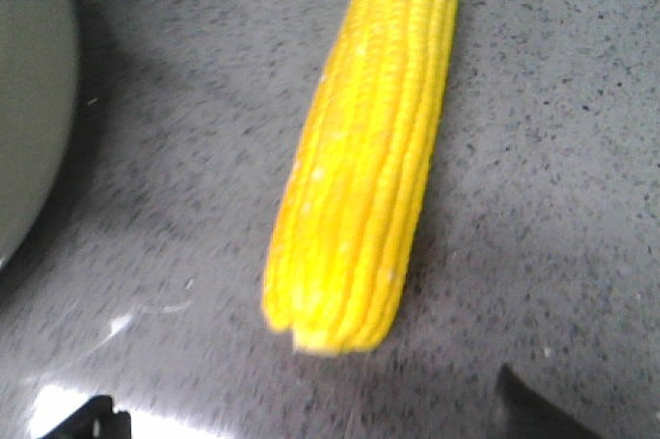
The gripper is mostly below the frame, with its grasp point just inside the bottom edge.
**Question:** Are you pointing at the yellow corn at (349, 215) closely enough that the miss is under 1 centimetre?
**Answer:** No.

**Question:** Along the gripper's pointing direction, how far is the fingertip plane from the yellow corn at (349, 215)? [centimetres] No need to be exact.
**Answer:** 10 centimetres.

